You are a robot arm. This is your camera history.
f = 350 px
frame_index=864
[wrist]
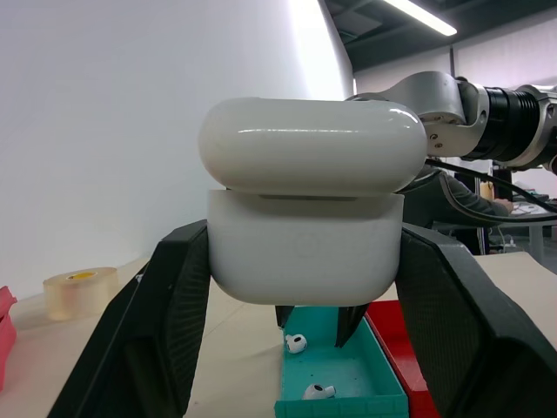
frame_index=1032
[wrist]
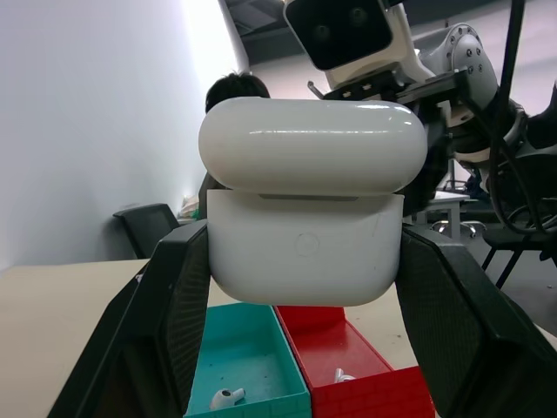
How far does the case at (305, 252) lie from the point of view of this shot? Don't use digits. nine centimetres
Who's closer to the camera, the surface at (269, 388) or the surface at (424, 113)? the surface at (424, 113)
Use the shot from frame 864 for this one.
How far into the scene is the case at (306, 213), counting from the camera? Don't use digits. eight centimetres
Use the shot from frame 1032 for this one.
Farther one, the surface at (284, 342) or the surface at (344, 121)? the surface at (284, 342)
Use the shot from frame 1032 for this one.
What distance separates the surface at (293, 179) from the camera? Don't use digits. eight centimetres
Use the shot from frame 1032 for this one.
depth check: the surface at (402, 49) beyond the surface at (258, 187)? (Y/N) Y
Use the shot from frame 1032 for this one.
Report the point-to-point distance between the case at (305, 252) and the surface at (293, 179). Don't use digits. two centimetres
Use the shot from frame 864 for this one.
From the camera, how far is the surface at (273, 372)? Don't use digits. thirty-two centimetres
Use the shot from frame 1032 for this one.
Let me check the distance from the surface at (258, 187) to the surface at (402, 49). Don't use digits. thirteen centimetres
